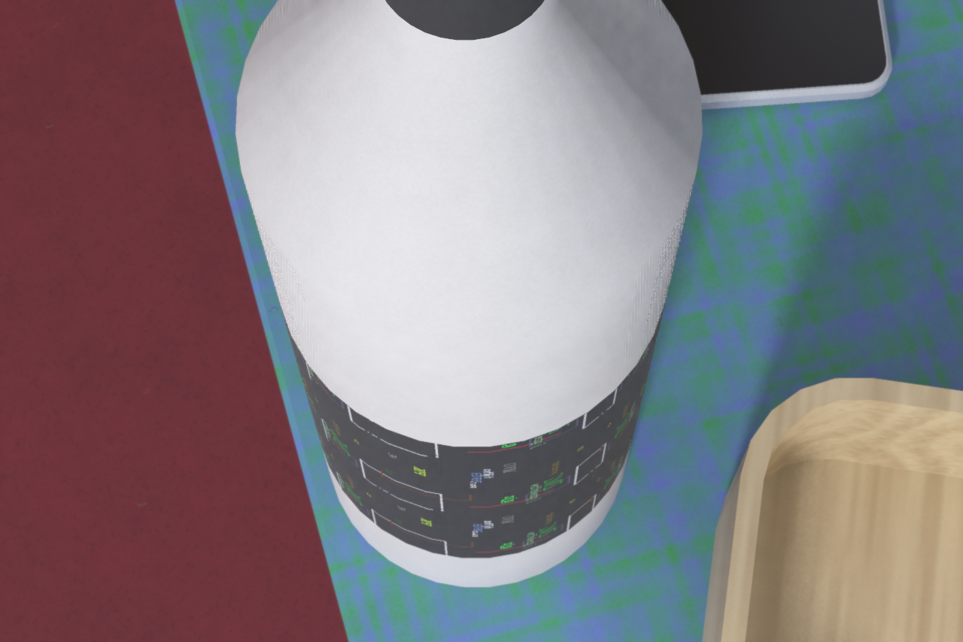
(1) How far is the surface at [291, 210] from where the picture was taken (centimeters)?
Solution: 38.3
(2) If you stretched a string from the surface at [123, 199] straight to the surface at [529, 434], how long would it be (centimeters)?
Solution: 117.8
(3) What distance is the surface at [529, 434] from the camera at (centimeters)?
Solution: 45.5
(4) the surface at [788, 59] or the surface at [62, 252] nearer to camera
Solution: surface at [788, 59]
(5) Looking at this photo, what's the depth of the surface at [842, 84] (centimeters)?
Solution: 64.5
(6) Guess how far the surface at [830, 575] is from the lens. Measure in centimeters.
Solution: 60.3
